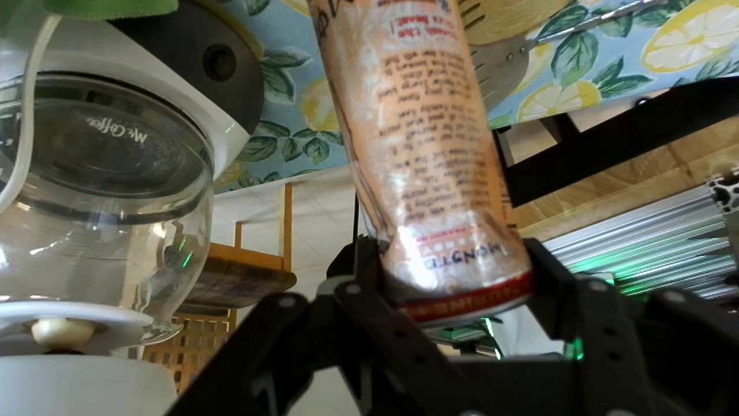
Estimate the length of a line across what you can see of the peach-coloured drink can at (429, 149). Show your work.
Actual size ≈ 5.2 cm
Edges: (352, 171), (491, 132)
Size in pixels = √((491 − 352)² + (171 − 132)²) = 144 px
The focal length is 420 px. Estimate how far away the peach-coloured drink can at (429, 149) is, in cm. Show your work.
Distance from the camera = focal length × actual size / size in pixels = 420 × 5.2 / 144 = 15.2 cm
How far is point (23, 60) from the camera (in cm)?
22.4
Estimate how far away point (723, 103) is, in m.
0.393
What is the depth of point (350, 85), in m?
0.150
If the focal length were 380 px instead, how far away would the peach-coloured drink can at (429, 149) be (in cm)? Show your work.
Distance from the camera = focal length × actual size / size in pixels = 380 × 5.2 / 144 = 13.7 cm
